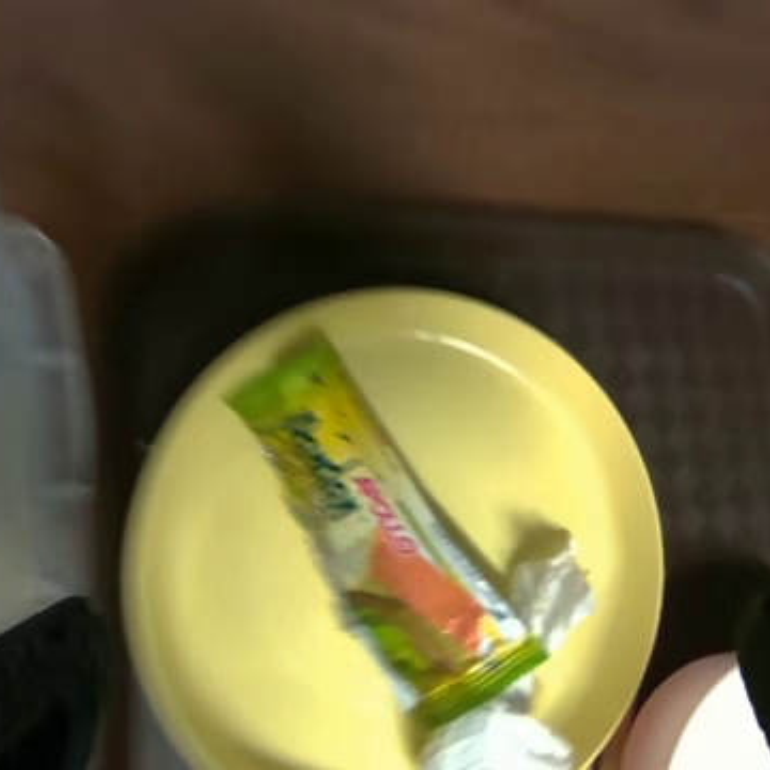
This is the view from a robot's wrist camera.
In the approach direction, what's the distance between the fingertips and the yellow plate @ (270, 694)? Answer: About 9.2 centimeters.
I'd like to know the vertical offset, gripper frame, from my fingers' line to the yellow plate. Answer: Down by 12.3 centimeters.
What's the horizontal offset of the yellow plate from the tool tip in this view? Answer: Left by 5.0 centimeters.
